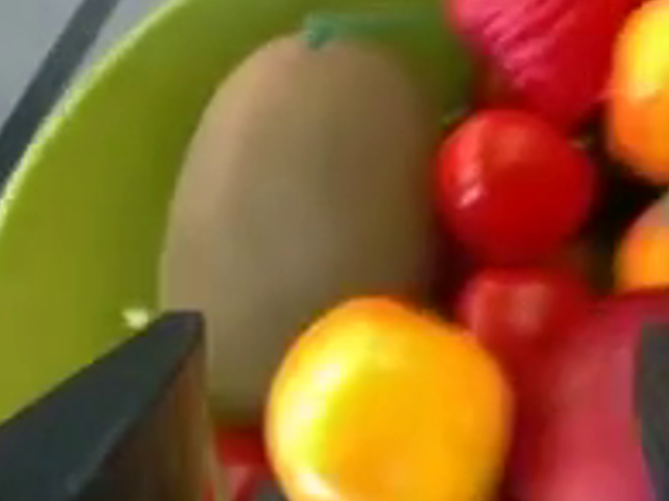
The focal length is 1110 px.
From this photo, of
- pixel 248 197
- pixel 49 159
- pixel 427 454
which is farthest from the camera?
pixel 49 159

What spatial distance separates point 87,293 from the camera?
0.198 metres

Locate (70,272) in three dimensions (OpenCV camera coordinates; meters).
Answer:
(-0.047, 0.004, 0.197)

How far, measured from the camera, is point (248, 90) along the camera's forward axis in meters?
0.184

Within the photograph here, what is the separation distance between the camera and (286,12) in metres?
0.200

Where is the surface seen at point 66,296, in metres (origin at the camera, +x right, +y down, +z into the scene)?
(-0.047, 0.008, 0.196)

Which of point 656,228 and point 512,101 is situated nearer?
point 656,228

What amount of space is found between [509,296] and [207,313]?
47 millimetres

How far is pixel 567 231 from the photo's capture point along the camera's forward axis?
0.174 m

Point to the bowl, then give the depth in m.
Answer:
[32,265], 0.193 m

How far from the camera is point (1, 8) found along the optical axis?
6.616 feet

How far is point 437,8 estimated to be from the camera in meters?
0.194

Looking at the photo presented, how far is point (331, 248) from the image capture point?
0.566 feet

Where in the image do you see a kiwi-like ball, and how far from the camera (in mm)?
[296, 214], 174 mm

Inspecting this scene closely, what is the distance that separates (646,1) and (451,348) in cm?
6.7

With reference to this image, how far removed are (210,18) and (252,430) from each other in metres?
0.075

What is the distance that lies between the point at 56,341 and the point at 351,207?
59 millimetres

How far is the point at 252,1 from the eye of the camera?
19.9cm

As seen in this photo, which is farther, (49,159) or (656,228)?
(49,159)
